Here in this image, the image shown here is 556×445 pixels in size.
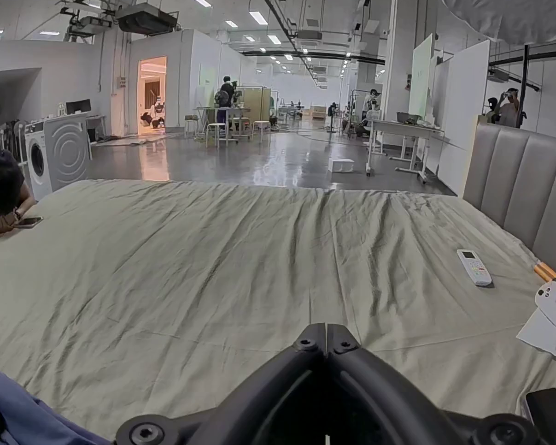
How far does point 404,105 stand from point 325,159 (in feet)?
8.54

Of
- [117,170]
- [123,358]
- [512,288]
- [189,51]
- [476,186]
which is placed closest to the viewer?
[123,358]

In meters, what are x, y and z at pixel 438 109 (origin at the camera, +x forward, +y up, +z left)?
(3.016, 1.635, -2.243)

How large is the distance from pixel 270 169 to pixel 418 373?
11.160 feet

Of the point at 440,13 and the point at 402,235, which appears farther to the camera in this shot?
the point at 440,13

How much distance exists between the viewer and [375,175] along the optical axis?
3.25 m

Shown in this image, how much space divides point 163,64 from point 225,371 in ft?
26.84

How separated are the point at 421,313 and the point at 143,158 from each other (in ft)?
16.12

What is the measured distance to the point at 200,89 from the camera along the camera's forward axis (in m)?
6.66

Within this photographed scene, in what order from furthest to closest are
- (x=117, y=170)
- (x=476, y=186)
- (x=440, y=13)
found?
(x=440, y=13), (x=117, y=170), (x=476, y=186)

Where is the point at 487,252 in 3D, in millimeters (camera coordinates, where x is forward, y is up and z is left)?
(542, -88, -553)

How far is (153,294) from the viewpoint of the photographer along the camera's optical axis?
447 millimetres

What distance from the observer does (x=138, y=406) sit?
0.25m

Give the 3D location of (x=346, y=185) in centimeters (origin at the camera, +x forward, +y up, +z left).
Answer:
(277.2, 40.6, -74.0)

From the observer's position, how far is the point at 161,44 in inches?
231.59

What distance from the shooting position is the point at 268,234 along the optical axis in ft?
2.20

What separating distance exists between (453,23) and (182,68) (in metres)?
7.14

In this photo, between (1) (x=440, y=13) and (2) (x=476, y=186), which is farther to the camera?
(1) (x=440, y=13)

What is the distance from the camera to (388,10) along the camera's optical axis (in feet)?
15.87

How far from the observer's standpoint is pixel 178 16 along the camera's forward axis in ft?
18.59

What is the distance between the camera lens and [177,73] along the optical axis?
6189 mm

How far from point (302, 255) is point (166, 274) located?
11.69 inches

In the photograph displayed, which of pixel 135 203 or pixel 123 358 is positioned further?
pixel 135 203
